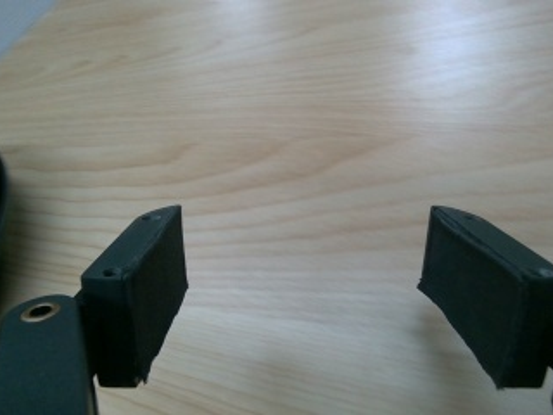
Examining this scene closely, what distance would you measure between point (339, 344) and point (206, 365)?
46 mm

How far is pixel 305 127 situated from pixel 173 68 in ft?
0.39

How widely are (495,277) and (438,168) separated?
8.5cm

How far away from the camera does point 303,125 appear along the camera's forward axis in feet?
0.60

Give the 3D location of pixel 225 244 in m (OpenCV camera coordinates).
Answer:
(-0.021, 0.015, 0.155)

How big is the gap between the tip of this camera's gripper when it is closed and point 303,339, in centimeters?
3.9

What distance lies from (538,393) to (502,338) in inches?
0.97

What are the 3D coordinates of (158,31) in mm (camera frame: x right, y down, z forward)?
(-92, -137, 290)

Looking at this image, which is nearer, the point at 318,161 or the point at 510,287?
the point at 510,287

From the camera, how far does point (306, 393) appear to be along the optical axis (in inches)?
4.52

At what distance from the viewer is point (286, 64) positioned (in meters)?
0.22

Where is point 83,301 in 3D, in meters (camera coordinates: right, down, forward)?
(-0.036, 0.017, 0.069)

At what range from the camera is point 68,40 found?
33.4 cm

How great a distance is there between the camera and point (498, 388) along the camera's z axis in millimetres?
71

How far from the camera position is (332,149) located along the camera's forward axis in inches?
6.64

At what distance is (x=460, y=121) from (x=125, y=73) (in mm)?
223

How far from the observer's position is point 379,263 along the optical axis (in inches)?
5.20

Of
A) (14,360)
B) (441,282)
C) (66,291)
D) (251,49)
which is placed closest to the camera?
(14,360)

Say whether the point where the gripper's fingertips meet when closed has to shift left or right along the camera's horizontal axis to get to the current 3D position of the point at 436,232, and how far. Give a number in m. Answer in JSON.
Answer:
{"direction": "right", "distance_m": 0.031}

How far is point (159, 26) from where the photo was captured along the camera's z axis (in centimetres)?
29.5

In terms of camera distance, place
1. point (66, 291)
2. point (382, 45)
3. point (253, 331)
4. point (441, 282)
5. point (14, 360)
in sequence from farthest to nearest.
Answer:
point (382, 45)
point (66, 291)
point (253, 331)
point (441, 282)
point (14, 360)

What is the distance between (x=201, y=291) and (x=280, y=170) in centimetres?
6.3

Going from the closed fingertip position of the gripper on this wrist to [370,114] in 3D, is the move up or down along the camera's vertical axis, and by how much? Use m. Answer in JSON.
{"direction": "up", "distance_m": 0.049}

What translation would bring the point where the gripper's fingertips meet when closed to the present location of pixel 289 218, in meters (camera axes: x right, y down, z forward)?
(-0.003, -0.002, 0.041)

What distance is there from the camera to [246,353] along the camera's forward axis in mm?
127

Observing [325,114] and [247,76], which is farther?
[247,76]
